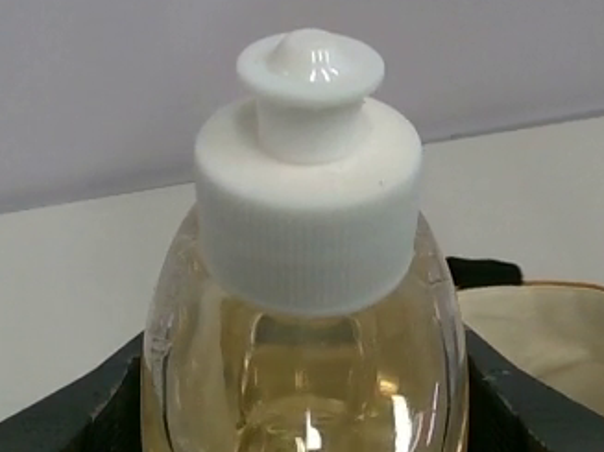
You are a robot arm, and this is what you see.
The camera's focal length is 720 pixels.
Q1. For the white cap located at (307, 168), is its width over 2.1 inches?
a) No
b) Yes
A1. a

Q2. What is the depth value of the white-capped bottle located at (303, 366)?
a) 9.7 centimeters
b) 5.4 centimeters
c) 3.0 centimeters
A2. a

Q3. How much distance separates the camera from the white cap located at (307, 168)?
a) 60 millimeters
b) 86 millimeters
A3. b

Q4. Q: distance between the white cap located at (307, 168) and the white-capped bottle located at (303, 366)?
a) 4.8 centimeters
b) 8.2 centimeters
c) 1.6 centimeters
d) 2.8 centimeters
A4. d

